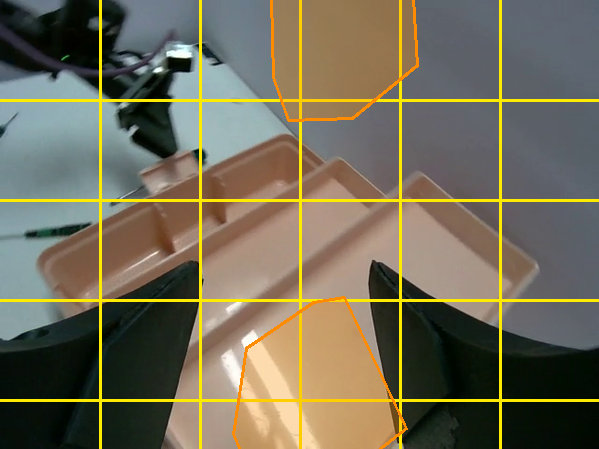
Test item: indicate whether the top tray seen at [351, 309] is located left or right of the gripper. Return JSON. {"result": "right"}
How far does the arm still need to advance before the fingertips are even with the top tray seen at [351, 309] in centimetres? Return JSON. {"result_cm": 9.2}
